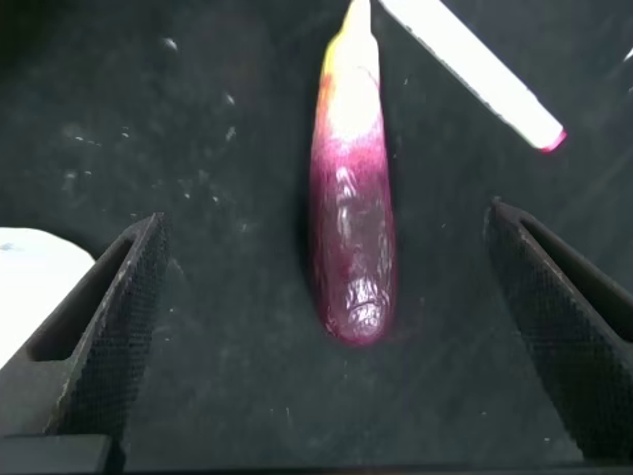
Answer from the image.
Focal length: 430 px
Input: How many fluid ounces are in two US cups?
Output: 16 fluid ounces
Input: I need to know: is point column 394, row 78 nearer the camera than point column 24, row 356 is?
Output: no
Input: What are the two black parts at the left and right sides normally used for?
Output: They are normally used to grasp and hold objects.
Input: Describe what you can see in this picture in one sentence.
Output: A glossy purple eggplant-like object with a pale yellowish top lies on a dark, scuffed surface between two black gripper fingers, with a white stick and part of a white object nearby.
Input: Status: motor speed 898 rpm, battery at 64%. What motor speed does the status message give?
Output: The motor speed is 898 rpm.
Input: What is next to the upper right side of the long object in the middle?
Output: A white stick with a pink tip
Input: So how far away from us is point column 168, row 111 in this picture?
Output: 19.9 cm
